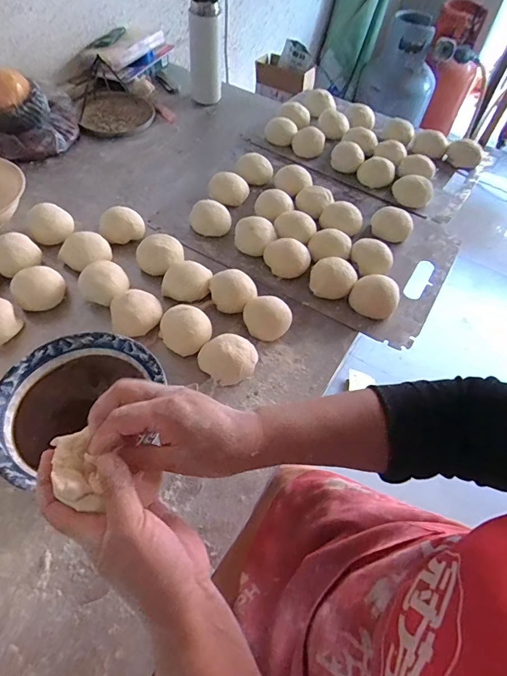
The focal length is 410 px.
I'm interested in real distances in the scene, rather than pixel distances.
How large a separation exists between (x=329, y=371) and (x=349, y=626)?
266 millimetres

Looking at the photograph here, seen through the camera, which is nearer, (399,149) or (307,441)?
(307,441)

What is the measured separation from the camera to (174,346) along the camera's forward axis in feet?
1.691

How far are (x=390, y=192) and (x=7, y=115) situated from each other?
67.9cm

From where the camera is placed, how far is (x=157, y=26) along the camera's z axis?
99.2 cm

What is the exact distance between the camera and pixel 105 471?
0.939ft

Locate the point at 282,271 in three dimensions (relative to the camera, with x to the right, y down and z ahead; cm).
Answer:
(4.3, -9.8, 60.3)

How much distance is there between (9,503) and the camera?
40.8 centimetres

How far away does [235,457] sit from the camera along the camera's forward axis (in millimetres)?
305

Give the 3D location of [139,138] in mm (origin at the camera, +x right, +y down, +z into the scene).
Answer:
(-227, -397, 811)

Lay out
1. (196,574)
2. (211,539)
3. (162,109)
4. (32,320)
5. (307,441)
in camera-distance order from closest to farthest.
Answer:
(196,574)
(307,441)
(211,539)
(32,320)
(162,109)

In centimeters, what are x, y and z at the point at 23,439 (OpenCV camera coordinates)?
(-23.5, 10.3, 41.7)

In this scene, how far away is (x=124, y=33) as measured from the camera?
89.6 centimetres

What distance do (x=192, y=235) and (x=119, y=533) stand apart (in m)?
0.489

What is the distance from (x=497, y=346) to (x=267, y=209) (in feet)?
5.621

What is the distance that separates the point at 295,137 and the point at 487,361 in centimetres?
160.6

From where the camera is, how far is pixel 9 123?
69.6cm

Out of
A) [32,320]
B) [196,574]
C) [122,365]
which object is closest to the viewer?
[196,574]

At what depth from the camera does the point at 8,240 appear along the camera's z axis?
0.561 metres

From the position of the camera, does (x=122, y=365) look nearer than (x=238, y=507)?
No

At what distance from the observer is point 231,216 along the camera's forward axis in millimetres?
654

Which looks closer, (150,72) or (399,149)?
(399,149)

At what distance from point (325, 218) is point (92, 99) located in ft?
1.871
